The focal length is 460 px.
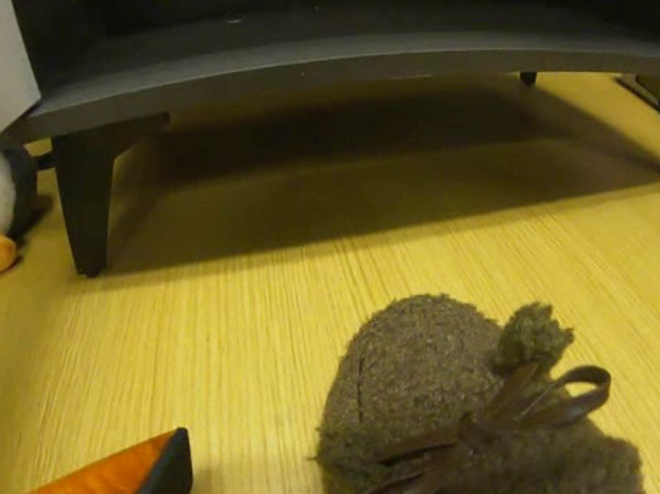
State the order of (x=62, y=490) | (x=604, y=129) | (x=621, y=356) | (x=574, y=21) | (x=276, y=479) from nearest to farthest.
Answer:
(x=62, y=490) < (x=276, y=479) < (x=621, y=356) < (x=574, y=21) < (x=604, y=129)

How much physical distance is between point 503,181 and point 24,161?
1.208ft

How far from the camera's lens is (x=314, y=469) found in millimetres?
152

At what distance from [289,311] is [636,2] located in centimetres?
39.5

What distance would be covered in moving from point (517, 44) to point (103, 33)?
14.71 inches

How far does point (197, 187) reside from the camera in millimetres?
322

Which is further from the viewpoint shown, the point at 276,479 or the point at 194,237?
the point at 194,237

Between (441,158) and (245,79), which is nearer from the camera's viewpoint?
(245,79)

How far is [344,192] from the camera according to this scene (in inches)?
11.81

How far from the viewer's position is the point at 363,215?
278 mm

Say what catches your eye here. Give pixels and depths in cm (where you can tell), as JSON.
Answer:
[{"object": "shoe cabinet", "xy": [338, 47], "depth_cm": 19.3}, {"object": "floor shoe", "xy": [452, 407]}]

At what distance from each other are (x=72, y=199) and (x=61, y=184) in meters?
0.013

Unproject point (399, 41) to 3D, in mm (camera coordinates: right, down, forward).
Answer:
(35, -115, 201)

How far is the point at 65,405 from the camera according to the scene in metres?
0.176

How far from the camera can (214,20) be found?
313 mm

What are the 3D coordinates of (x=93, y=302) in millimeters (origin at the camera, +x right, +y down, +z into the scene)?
(-136, 37, 233)

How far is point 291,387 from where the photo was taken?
18.5cm

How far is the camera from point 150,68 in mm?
194
